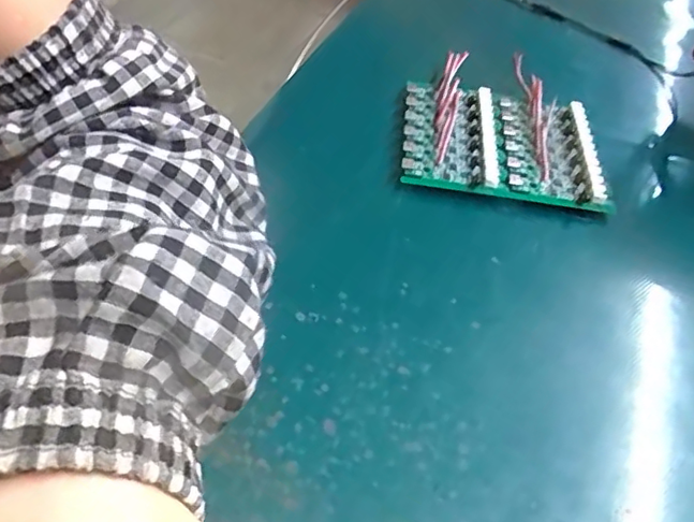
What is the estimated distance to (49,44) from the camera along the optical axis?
0.240 metres

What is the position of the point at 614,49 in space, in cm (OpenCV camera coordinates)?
(21.1, -16.7, 48.2)

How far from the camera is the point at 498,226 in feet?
1.135

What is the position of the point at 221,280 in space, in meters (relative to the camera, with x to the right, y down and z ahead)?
(-0.039, 0.006, 0.191)

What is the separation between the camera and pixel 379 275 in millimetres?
315

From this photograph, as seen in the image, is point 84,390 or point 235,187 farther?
point 235,187

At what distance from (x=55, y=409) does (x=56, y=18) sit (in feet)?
0.524

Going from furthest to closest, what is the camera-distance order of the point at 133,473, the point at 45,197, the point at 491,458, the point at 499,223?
the point at 499,223, the point at 491,458, the point at 45,197, the point at 133,473

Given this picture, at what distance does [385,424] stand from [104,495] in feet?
0.434

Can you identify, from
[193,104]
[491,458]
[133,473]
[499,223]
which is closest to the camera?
[133,473]

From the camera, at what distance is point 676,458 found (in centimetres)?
25.7

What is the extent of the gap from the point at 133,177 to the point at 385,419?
143mm

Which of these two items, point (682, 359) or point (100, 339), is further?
point (682, 359)

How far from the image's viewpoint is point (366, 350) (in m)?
0.282

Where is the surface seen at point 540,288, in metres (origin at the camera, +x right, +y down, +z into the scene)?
(0.100, 0.014, 0.316)

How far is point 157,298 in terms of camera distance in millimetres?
175

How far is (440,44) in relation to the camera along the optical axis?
2.010 feet

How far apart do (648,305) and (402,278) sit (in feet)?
0.401

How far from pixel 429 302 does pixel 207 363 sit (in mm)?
144

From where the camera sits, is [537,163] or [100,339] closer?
[100,339]

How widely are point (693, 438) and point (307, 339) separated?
17.3cm

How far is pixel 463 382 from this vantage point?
10.87 inches

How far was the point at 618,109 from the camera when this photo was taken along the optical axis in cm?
44.2
